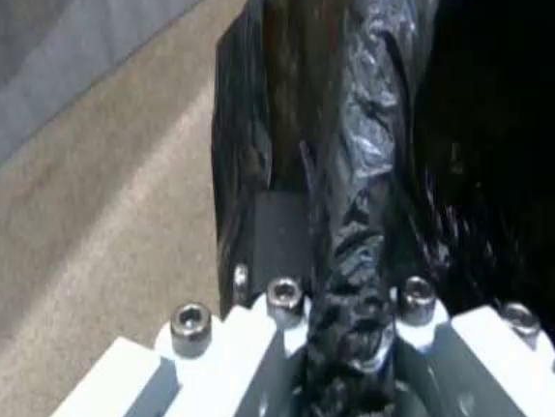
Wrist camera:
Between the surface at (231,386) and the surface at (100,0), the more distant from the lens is the surface at (100,0).
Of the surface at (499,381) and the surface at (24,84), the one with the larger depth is the surface at (24,84).
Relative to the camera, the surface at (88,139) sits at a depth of 53 cm.
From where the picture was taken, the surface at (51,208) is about 50 cm away.
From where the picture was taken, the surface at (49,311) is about 45 cm away.
